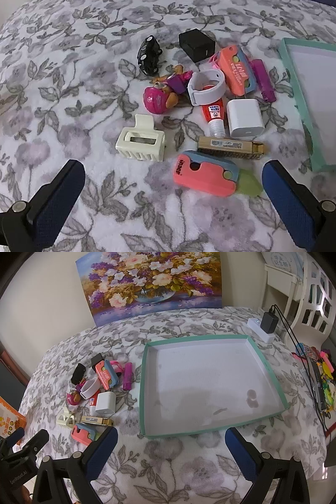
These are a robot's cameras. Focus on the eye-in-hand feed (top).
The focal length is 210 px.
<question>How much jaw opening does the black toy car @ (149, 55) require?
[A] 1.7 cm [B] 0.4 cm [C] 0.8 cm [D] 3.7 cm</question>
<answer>[D]</answer>
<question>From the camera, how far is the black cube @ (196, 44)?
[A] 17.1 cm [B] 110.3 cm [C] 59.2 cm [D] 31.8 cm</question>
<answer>[D]</answer>
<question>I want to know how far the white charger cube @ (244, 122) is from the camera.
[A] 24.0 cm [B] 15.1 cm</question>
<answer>[A]</answer>
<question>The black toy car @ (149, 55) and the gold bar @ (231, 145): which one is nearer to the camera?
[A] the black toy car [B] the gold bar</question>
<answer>[B]</answer>
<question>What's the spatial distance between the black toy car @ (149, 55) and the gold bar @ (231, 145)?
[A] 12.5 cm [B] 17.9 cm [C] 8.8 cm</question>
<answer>[B]</answer>
